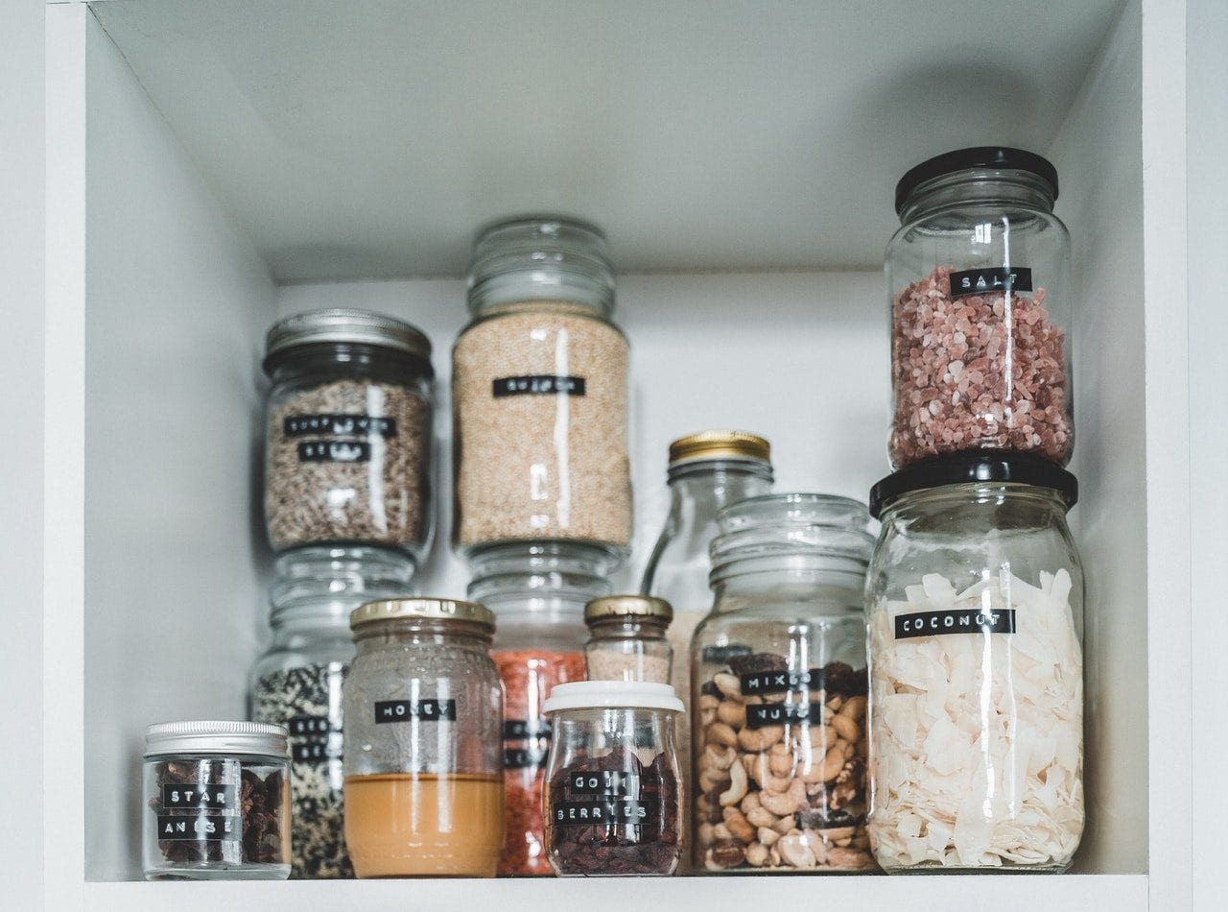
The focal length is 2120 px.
Depth-wise, of the coconut flake jar near (977, 667) and the glass jar near (692, 534), the nearer is the coconut flake jar.
From one end to the other, the tall glass jar with pink salt near (980, 309) is roughly 146 millimetres.
Measured along its longest side, the glass jar near (692, 534) is about 251 millimetres.
The tall glass jar with pink salt near (980, 309) is roughly 85 millimetres across.
The length of the coconut flake jar near (977, 667) is about 194 millimetres.
